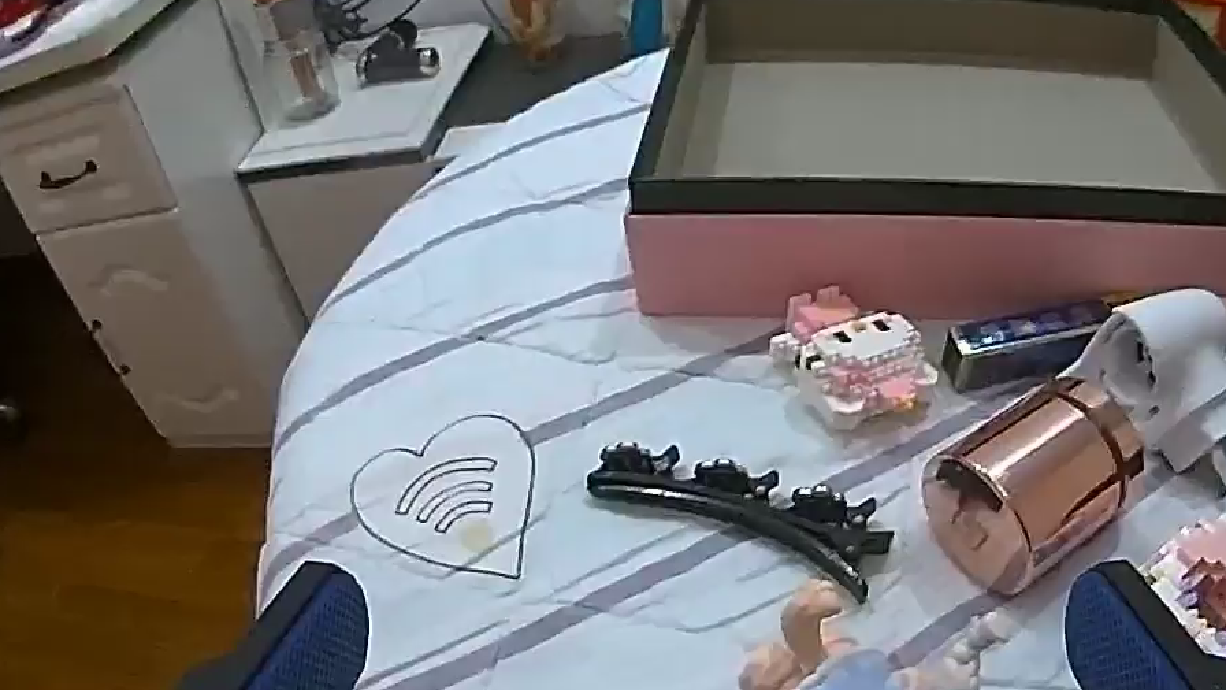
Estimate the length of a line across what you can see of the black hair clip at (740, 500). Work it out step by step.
Real span ≈ 9.0 cm
Endpoints: (606, 448), (880, 554)
Span in pixels = √((880 − 606)² + (554 − 448)²) = 294 px
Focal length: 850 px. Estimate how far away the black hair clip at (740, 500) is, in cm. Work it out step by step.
Depth = focal length × real span ÷ span in pixels = 850 × 9.0 ÷ 294 = 26.0 cm
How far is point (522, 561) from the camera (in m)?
0.244
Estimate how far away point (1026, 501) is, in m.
0.207
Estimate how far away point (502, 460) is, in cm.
27.4
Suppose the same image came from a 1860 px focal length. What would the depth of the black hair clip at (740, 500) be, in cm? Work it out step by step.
Depth = focal length × real span ÷ span in pixels = 1860 × 9.0 ÷ 294 = 56.9 cm
